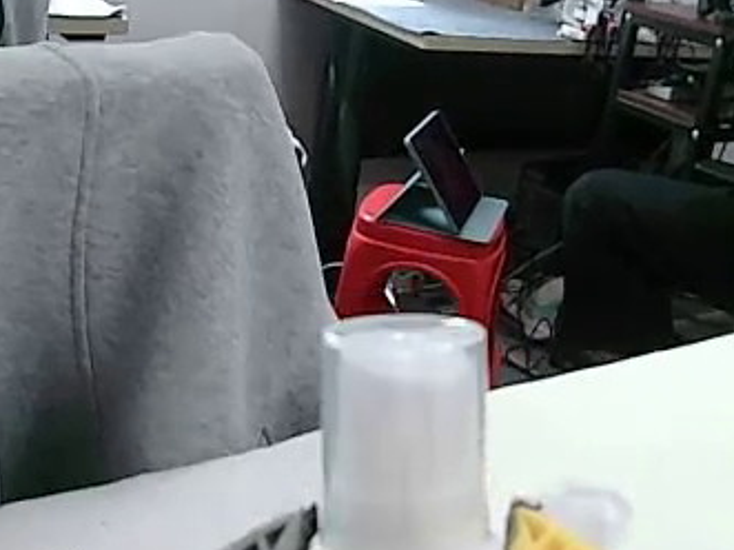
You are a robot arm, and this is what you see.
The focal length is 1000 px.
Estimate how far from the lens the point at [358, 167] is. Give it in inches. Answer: Its depth is about 93.5 in.
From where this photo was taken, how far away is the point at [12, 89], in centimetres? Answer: That's 40.7 cm.
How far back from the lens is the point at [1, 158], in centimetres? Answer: That's 41.0 cm.
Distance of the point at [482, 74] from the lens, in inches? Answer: Maybe 92.7 in.
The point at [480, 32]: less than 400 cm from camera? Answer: Yes
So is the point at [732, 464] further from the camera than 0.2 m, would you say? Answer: Yes
